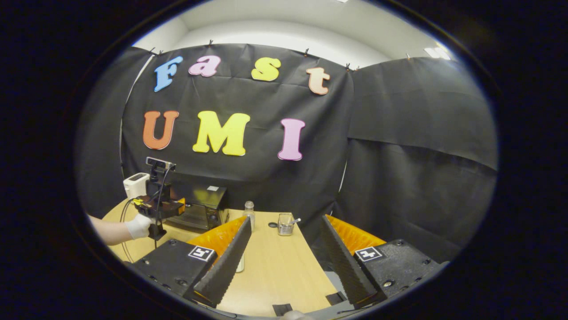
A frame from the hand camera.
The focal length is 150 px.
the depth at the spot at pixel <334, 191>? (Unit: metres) 1.054 metres.
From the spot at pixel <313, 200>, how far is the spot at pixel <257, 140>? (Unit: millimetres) 636 millimetres.
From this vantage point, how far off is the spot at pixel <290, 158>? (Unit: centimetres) 93.7 centimetres.
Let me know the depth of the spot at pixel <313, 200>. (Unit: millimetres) 1027 millimetres.
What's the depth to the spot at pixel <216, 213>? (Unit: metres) 0.472 metres.
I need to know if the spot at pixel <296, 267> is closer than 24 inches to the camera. Yes.
